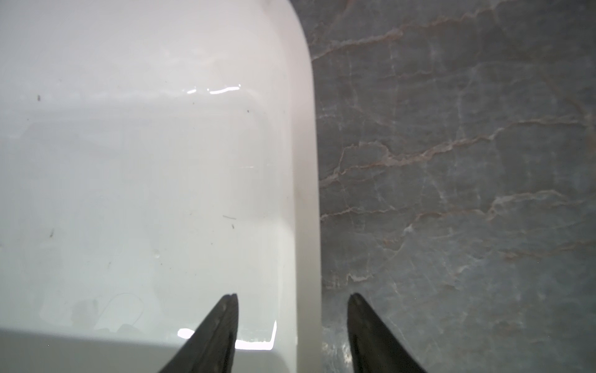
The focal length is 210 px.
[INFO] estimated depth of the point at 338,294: 13.7cm
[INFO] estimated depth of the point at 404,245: 13.1cm
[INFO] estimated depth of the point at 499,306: 12.6cm
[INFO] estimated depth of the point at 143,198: 14.4cm
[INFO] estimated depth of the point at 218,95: 13.7cm
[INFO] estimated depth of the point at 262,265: 13.9cm
